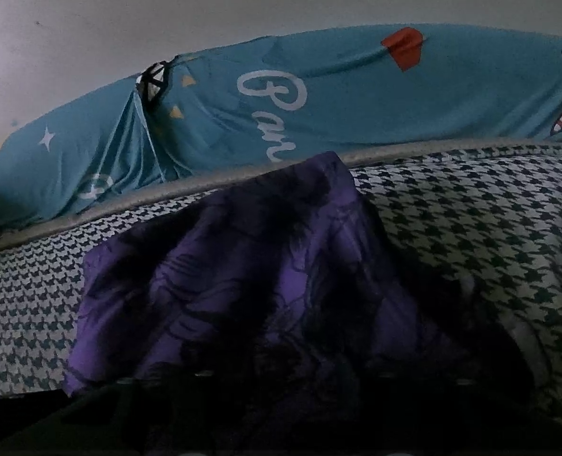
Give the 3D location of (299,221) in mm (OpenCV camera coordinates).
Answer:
(13, -5, 257)

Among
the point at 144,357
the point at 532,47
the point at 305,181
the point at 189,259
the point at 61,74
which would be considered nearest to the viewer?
the point at 144,357

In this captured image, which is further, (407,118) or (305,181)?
(407,118)

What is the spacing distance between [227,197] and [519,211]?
0.28 meters

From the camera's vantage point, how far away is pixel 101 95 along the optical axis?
0.45 m

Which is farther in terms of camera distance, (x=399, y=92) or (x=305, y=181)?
(x=399, y=92)

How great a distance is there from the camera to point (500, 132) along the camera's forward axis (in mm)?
408

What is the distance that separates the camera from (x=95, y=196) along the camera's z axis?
0.48 metres

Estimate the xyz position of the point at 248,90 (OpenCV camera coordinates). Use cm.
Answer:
(-4.2, -17.4, 42.4)

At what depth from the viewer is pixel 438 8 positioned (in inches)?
16.41

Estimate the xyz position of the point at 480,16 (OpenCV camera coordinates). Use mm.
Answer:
(296, -340, 410)

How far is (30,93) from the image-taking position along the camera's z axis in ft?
1.64

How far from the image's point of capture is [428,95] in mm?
406

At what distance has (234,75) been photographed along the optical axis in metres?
0.42

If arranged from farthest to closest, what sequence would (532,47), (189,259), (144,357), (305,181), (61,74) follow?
(61,74)
(532,47)
(305,181)
(189,259)
(144,357)

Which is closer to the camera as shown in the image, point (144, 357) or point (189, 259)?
point (144, 357)

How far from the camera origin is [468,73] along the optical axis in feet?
1.28

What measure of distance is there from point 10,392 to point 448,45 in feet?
2.10

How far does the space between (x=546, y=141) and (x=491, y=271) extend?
0.30 meters

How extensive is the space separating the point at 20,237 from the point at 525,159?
30.11 inches

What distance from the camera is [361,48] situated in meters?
0.40

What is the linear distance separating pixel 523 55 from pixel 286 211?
0.43 m

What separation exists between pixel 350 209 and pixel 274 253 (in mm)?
59
